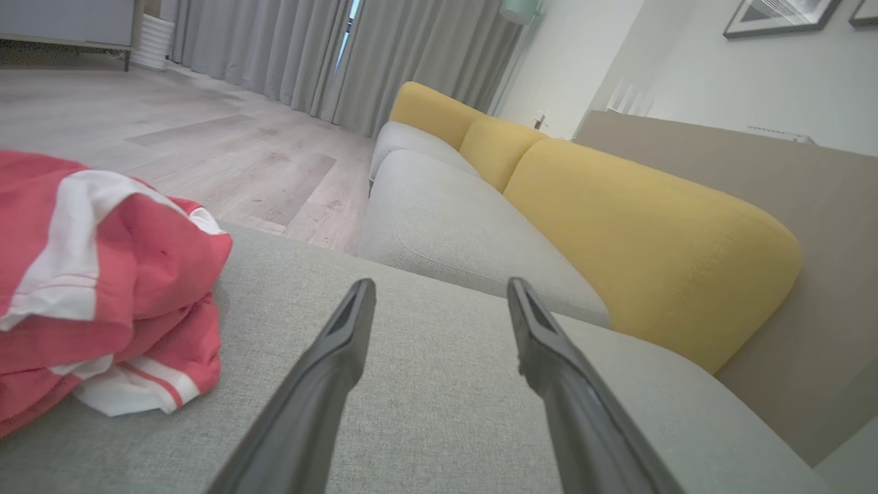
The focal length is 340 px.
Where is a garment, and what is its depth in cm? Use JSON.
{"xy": [97, 296], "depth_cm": 12.9}
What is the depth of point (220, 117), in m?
1.975
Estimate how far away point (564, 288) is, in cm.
75.0
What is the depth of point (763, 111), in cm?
117.4
